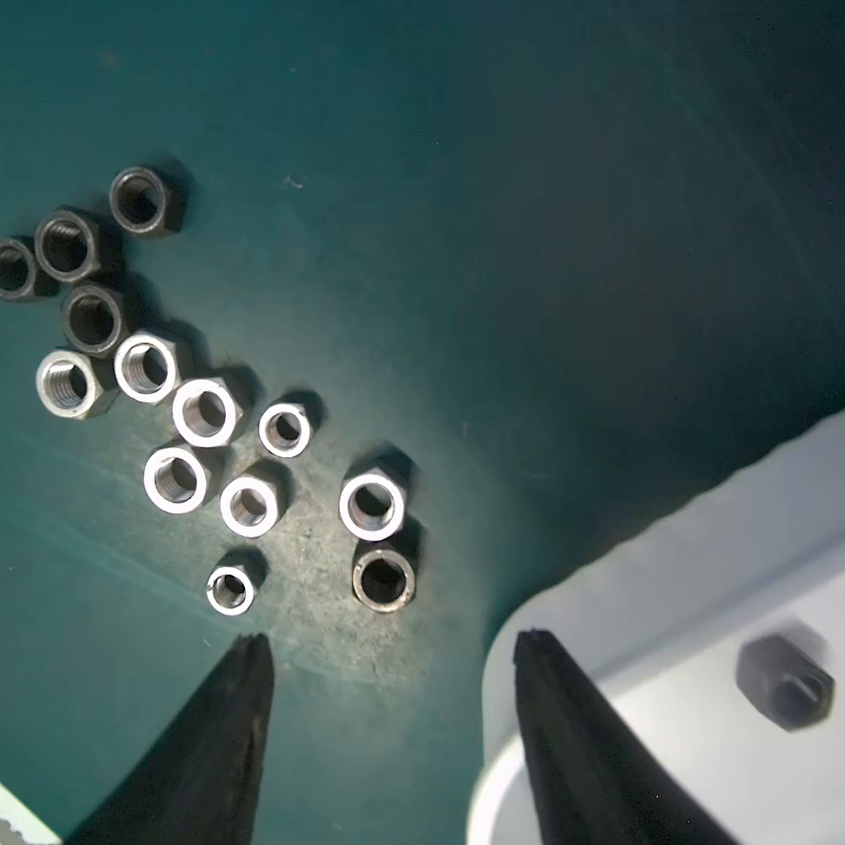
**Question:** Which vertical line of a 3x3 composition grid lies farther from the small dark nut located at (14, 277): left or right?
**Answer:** right

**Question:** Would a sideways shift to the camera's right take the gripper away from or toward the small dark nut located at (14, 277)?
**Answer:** away from

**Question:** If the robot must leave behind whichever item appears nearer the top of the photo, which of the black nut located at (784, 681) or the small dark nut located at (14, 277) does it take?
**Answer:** the black nut

